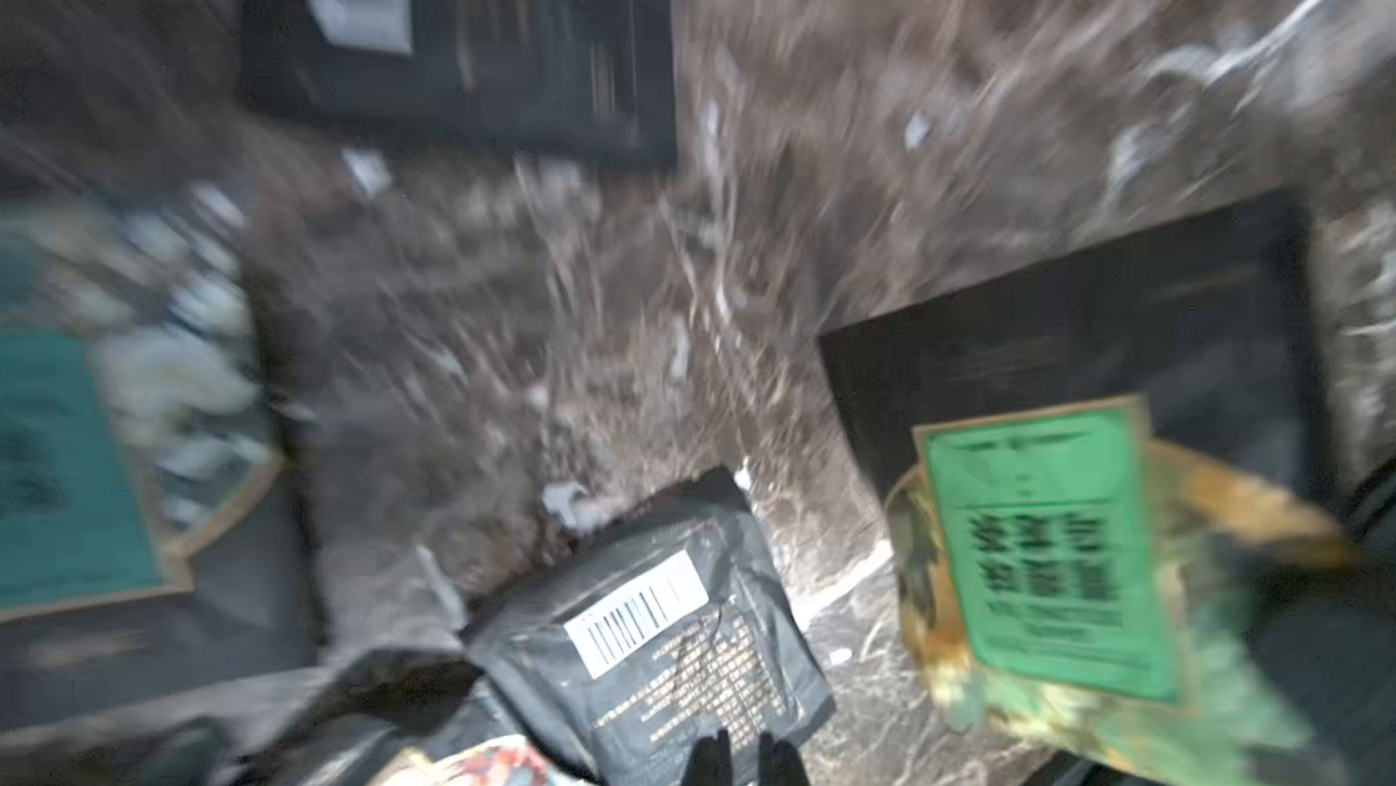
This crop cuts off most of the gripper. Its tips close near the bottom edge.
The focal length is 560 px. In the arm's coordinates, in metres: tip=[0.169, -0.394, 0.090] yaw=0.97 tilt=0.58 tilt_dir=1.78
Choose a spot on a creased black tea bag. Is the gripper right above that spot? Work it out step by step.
Creased black tea bag: pixel (660, 648)
Spot straight below the gripper: (661, 625)
Gap right in the image: about 0.000 m
Gap up in the image: about -0.006 m
Image right, in the arm's axes = (cos(yaw), sin(yaw)) = (cos(0.97), sin(0.97)) = (0.565, 0.825)
Image up, in the arm's axes = (-sin(yaw), cos(yaw)) = (-0.825, 0.565)
Move = gap right * image right + gap up * image up = 0.000 * (0.565, 0.825) + (-0.006) * (-0.825, 0.565) = (0.005, -0.003) m
Goal = tip + move = (0.169, -0.394) + (0.005, -0.003) = (0.174, -0.397) m
Length of the move = sqrt(0.005^2 + (-0.003)^2) = 0.006 m
Lined up (within 0.02 m)? 0.006 < 0.02, so yes
